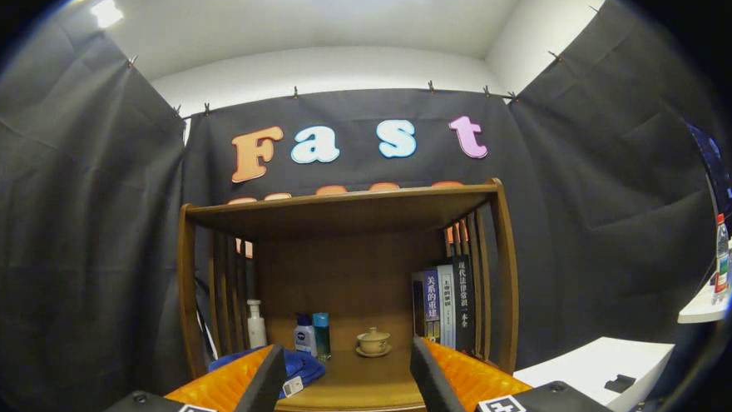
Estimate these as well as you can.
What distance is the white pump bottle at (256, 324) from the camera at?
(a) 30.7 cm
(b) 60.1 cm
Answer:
(b) 60.1 cm
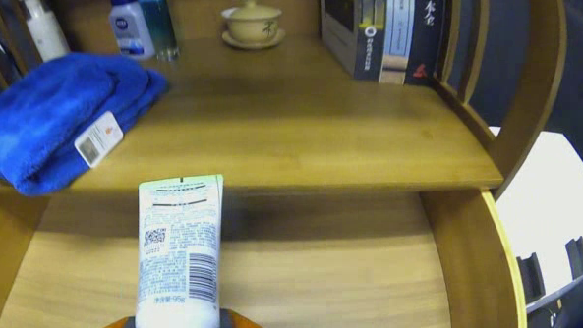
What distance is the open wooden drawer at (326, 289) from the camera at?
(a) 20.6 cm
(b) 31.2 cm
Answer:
(b) 31.2 cm
